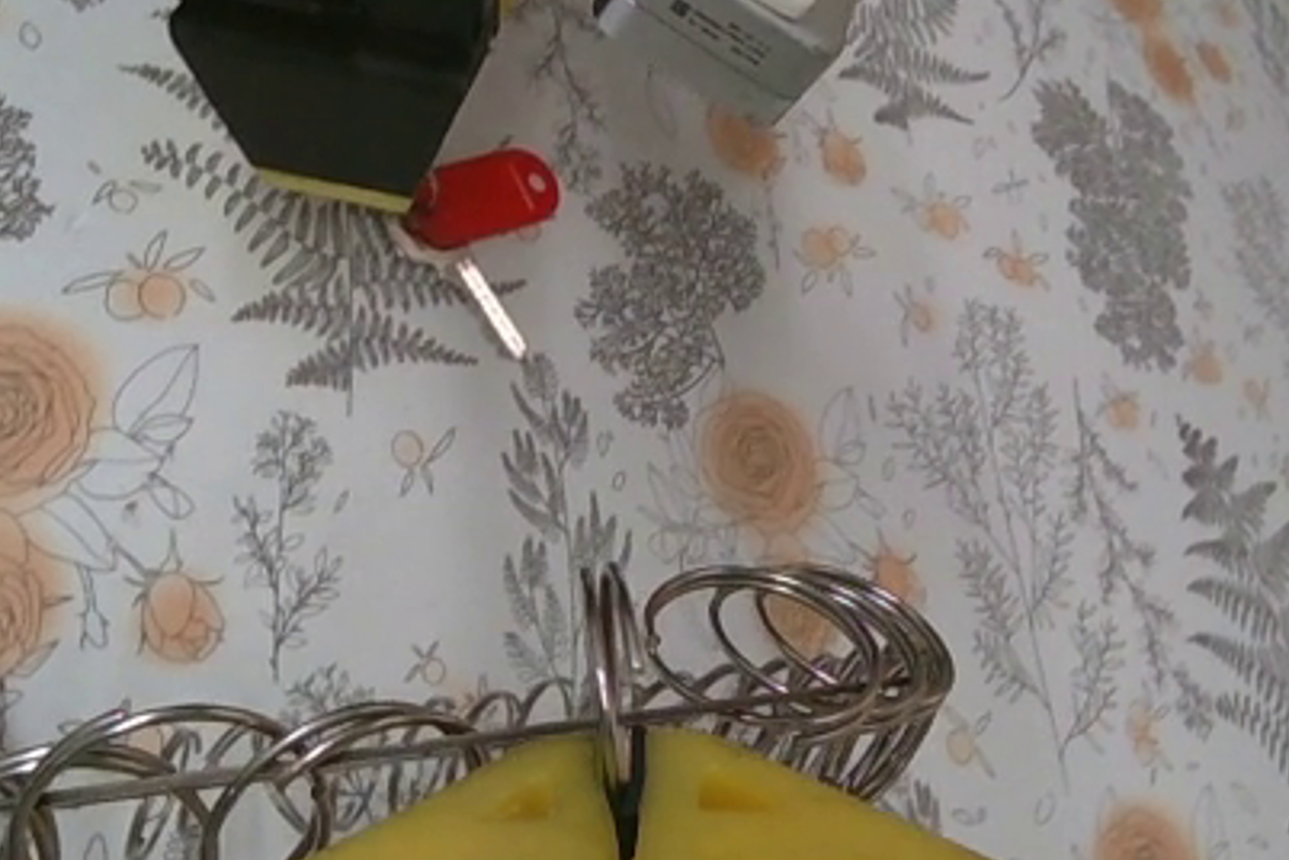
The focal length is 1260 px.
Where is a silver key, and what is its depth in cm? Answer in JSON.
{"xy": [456, 261], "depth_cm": 32.6}
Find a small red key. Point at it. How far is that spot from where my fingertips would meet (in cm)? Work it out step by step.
Where the fingertips would meet: pixel (621, 800), depth ≈ 9.3 cm
Small red key: pixel (501, 194), depth ≈ 31.9 cm
Forward = object depth − fingertip depth = 31.9 − 9.3 = 22.6 cm
Right of the fingertips ≈ -2.8 cm
Down from the fingertips ≈ -6.8 cm
Distance = √(forward² + right² + down²) = √(22.6² + (-2.8)² + (-6.8)²) = 23.8 cm
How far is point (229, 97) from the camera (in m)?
0.246
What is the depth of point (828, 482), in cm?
36.1
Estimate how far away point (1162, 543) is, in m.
0.424
